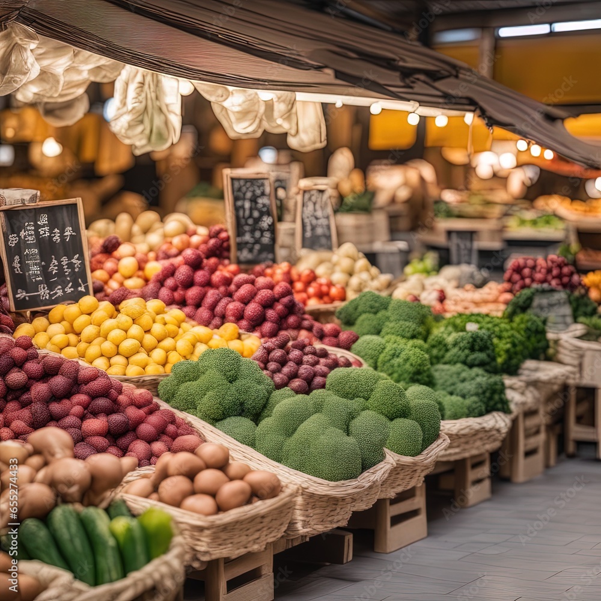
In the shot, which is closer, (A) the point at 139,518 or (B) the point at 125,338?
(A) the point at 139,518

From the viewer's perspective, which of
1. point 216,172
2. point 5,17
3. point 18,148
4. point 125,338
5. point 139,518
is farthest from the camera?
point 216,172

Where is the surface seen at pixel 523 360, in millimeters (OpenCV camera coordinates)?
(1528, 410, 5719)

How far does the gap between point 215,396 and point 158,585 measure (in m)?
1.40

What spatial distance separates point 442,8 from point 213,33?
19.3 feet

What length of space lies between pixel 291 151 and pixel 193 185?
134 centimetres

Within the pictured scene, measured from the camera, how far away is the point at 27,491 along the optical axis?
2424 millimetres

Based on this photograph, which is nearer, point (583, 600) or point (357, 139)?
point (583, 600)

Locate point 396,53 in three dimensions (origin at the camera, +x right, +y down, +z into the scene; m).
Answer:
(0.65, -1.68, 5.66)

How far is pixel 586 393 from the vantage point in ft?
21.5

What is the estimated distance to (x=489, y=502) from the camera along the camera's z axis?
5.14 meters

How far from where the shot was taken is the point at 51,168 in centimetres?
848

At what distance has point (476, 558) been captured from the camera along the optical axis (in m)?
4.09

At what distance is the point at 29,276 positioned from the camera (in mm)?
4254

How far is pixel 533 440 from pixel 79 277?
3243 mm

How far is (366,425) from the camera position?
12.2 ft

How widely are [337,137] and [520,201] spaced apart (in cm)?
234

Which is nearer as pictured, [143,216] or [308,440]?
[308,440]

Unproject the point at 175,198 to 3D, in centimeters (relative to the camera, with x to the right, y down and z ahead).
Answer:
(-148, -121, 991)

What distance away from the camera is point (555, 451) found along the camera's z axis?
20.2ft

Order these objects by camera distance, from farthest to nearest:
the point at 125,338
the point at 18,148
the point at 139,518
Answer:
the point at 18,148
the point at 125,338
the point at 139,518

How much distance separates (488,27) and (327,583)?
7.23 m

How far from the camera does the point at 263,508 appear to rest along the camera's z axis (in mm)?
2955
